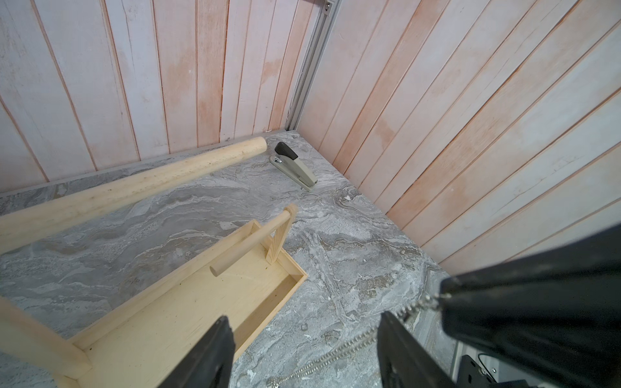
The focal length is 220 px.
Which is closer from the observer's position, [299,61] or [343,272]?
[343,272]

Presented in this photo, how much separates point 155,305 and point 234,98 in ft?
1.512

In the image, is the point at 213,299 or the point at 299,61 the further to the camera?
the point at 299,61

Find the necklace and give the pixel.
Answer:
(338, 351)

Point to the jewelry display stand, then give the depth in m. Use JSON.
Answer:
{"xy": [201, 295], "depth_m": 0.348}

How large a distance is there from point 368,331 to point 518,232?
0.425 metres

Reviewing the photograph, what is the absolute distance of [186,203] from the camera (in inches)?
17.42

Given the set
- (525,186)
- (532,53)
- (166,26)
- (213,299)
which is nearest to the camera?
(213,299)

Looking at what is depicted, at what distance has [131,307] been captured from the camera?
11.24 inches

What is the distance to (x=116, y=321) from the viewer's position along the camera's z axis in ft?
0.920

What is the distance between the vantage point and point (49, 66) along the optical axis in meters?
0.304

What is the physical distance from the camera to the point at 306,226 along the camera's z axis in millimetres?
518

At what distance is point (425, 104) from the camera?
1.770 feet

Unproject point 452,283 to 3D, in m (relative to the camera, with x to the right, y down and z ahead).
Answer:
(0.051, 0.027, 0.075)

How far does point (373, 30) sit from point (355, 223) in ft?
1.534

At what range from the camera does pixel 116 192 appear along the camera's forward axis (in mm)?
152

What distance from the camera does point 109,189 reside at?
0.491ft

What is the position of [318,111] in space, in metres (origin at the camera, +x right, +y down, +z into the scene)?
(0.045, -0.272, 0.727)

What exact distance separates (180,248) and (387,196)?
22.36 inches
